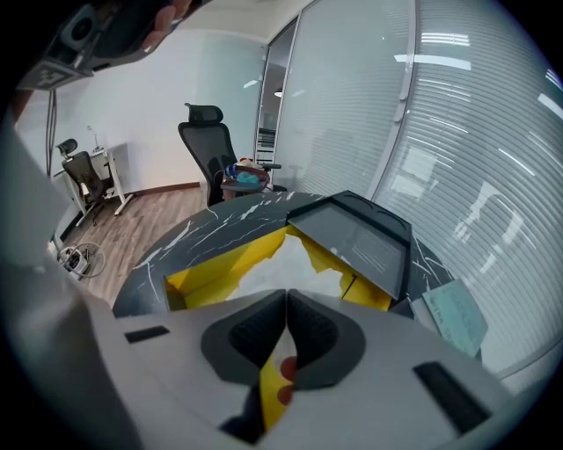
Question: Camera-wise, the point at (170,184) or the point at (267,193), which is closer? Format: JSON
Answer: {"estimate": "point at (267,193)"}

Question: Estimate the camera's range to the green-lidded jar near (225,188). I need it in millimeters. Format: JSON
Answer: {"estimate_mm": null}

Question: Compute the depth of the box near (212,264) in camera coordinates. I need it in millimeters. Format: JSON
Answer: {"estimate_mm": 154}

